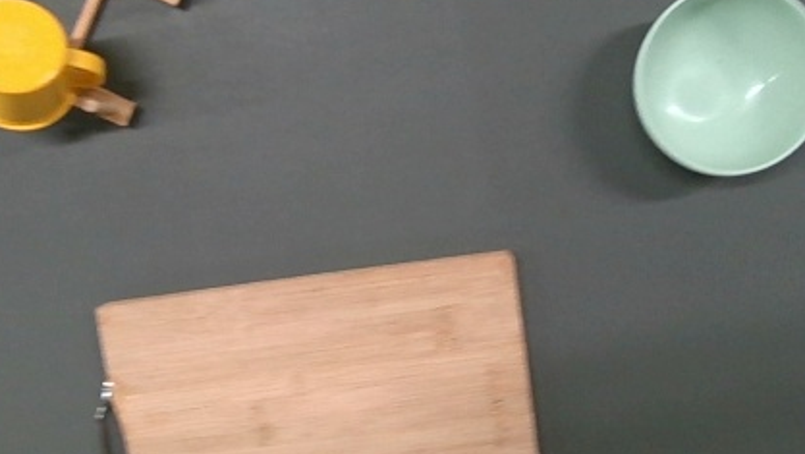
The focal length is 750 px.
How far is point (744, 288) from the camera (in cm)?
58.5
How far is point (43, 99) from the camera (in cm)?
51.0
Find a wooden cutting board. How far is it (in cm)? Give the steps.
Position in the image: (333, 420)
Edge pixels: (127, 448), (529, 396)
Apparent size = sqrt((529 - 127)^2 + (448 - 396)^2) = 405 px
Actual size ≈ 32.6 cm
Depth = focal length * actual size / apparent size = 750 * 32.6 / 405 = 60.4 cm
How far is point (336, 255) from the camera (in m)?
0.592
